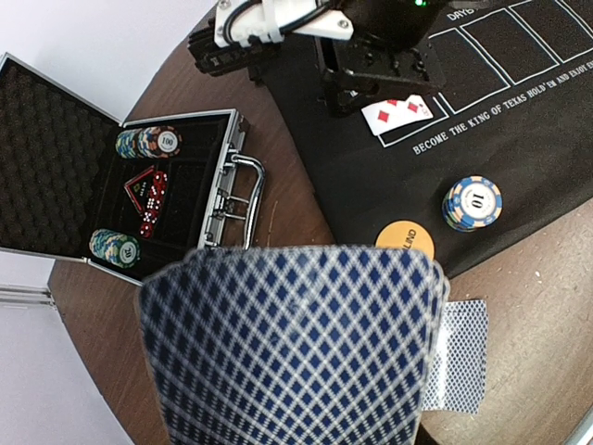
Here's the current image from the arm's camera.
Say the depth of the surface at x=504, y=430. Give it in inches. 7.5
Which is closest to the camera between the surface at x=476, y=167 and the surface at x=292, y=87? surface at x=476, y=167
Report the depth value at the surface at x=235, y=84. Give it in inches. 14.0
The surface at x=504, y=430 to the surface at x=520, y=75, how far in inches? 13.1
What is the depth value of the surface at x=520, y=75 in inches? 9.2
